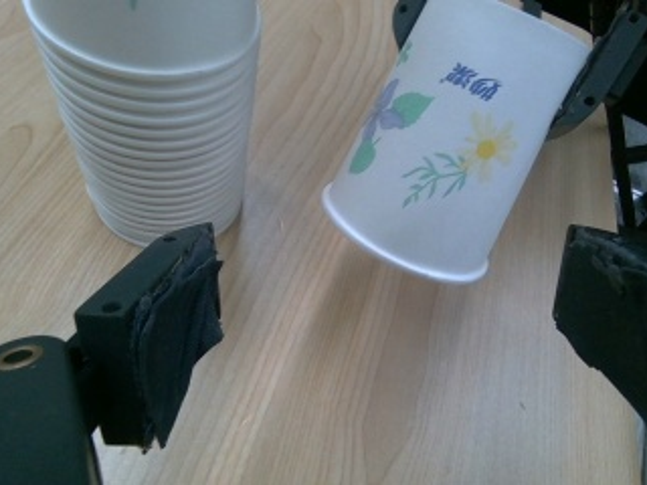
farther from camera (the surface at (431, 61) vs the surface at (419, 455)) - The surface at (419, 455).
farther from lens, the paper cup located at (441, 152) or the surface at (344, 395) - The surface at (344, 395).
the surface at (168, 67) depth - 13.2 cm.
distance from camera to the surface at (425, 75) - 12.9 cm.
3D distance between the paper cup located at (441, 152) and the surface at (168, 67) - 8.5 cm.
3D dist the surface at (425, 75) to the surface at (3, 112) - 22.4 cm.
the surface at (3, 112) camera distance - 23.4 cm.
